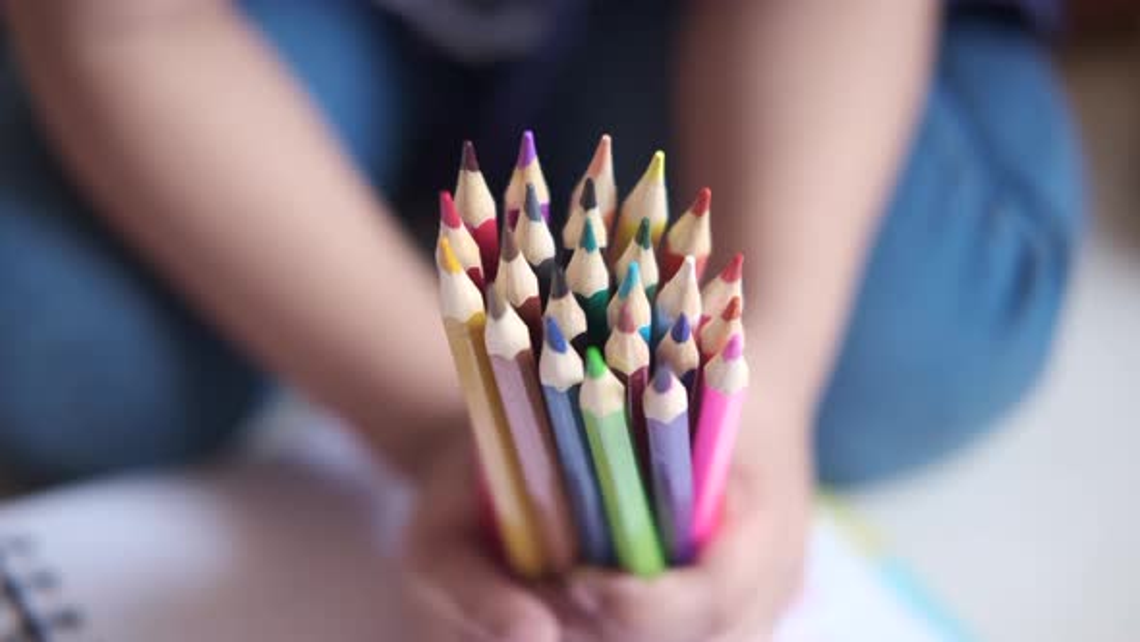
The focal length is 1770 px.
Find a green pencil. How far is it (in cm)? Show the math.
Location: (619, 470)
Edges: (590, 349), (644, 575)
Size in the image = √((644 − 590)² + (575 − 349)²) = 232 px
True size ≈ 4.1 cm
Distance = focal length × true size ÷ size in the image = 1770 × 4.1 ÷ 232 = 31.3 cm
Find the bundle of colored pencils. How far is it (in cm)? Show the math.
Location: (592, 364)
Edges: (530, 132), (638, 573)
Size in the image = √((638 − 530)² + (573 − 132)²) = 454 px
True size ≈ 7.6 cm
Distance = focal length × true size ÷ size in the image = 1770 × 7.6 ÷ 454 = 29.6 cm
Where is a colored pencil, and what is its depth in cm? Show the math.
Location: (489, 414)
Edges: (443, 240), (532, 577)
Size in the image = √((532 − 443)² + (577 − 240)²) = 349 px
True size ≈ 6.2 cm
Distance = focal length × true size ÷ size in the image = 1770 × 6.2 ÷ 349 = 31.4 cm
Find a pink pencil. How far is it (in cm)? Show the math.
Location: (717, 436)
Edges: (700, 548), (735, 335)
Size in the image = √((735 − 700)² + (548 − 335)²) = 216 px
True size ≈ 3.8 cm
Distance = focal length × true size ÷ size in the image = 1770 × 3.8 ÷ 216 = 31.1 cm
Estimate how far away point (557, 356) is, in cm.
28.2
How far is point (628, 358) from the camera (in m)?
0.287
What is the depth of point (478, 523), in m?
0.389
